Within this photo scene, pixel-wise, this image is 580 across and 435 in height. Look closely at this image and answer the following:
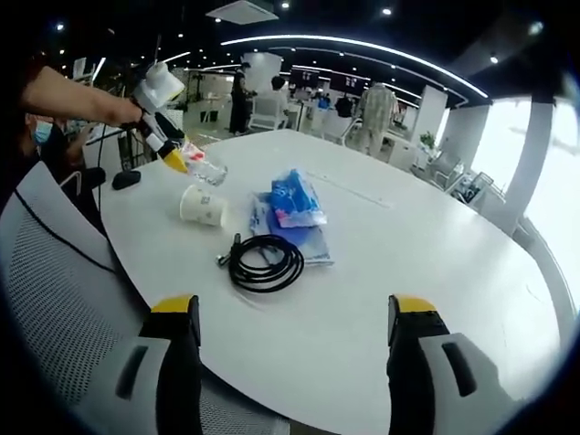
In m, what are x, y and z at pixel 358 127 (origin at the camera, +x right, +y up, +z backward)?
(0.975, 1.284, -2.412)

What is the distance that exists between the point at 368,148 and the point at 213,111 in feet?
13.238

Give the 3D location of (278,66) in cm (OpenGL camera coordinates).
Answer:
(-37.8, 457.9, -450.7)

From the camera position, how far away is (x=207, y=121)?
4.322 meters

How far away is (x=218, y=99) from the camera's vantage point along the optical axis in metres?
4.368

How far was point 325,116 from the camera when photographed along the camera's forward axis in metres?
2.395

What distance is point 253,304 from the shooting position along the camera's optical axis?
23.7 cm

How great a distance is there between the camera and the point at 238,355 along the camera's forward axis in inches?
6.86

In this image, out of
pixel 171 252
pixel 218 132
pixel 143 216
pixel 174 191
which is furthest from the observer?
pixel 218 132

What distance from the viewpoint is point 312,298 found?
26.0 cm

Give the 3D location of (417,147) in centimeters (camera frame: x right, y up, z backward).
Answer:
(205.8, 112.1, -245.5)

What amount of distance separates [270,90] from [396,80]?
406.1 cm

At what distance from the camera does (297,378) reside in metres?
0.161

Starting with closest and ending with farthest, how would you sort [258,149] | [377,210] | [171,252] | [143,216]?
1. [171,252]
2. [143,216]
3. [377,210]
4. [258,149]

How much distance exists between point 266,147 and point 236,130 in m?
3.085

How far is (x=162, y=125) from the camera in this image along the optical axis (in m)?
0.270

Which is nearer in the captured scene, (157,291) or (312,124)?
(157,291)

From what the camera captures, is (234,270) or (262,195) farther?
(262,195)

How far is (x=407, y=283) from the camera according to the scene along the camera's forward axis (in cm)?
29.9

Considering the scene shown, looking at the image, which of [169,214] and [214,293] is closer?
[214,293]

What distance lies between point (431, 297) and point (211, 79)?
6.601 metres

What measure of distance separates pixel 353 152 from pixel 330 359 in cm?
106.8

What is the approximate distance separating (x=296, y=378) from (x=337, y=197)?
449 mm
